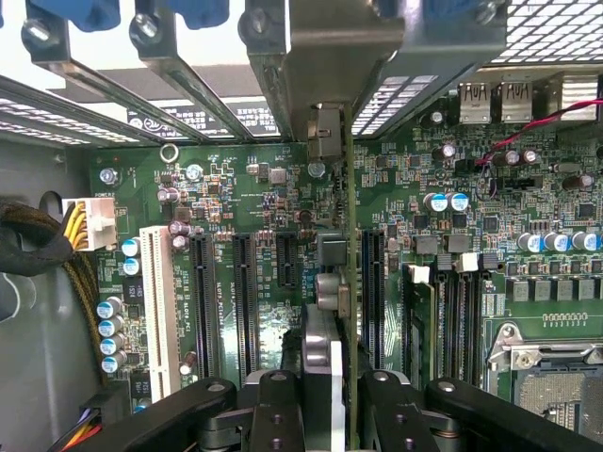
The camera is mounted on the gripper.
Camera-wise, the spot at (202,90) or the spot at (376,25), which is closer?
spot at (376,25)

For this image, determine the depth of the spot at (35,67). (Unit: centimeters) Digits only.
7.7

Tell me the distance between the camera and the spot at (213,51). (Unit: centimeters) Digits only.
7.2

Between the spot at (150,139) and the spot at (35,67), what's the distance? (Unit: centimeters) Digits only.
8.7

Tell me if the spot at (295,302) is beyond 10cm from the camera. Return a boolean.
true

